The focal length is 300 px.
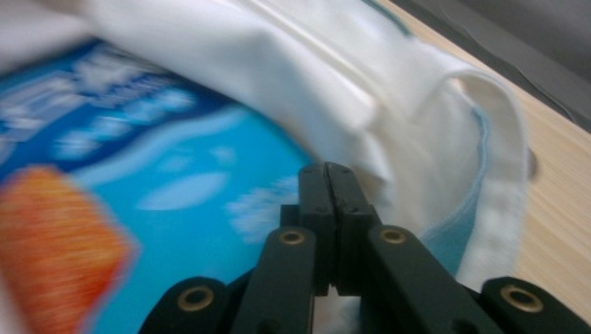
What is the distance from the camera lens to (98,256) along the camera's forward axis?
103mm

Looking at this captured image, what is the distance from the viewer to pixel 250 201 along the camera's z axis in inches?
4.54

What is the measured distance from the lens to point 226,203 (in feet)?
0.374

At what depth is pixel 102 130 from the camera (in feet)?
0.440

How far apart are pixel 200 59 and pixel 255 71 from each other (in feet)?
0.091

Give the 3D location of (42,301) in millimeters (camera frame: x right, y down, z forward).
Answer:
(-88, 47, 104)

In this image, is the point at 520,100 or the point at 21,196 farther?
the point at 520,100

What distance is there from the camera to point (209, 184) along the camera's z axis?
0.390 feet

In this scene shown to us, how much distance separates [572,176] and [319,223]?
0.273 meters

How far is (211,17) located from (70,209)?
95 millimetres

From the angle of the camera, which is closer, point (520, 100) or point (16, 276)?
point (16, 276)

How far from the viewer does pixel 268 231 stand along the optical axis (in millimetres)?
108

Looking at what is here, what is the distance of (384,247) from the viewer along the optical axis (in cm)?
6.5

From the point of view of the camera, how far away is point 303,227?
77 millimetres

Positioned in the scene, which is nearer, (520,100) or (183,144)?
(183,144)

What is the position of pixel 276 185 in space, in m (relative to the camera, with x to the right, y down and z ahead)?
(-0.007, 0.008, 0.121)

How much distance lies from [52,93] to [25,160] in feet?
0.132
